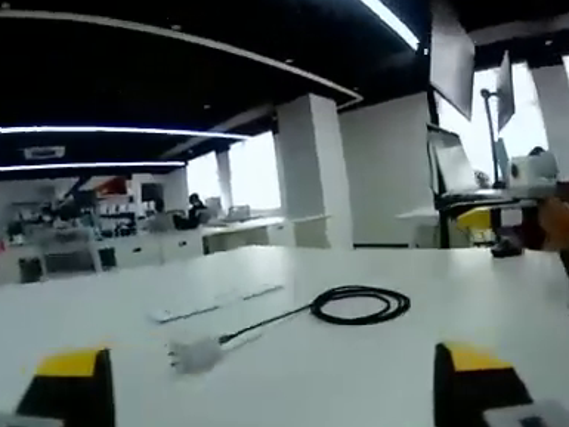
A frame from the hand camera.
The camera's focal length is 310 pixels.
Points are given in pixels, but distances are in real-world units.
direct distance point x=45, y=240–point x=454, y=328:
87.9 inches
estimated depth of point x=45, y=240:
64.3 inches
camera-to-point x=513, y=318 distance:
12.3 inches
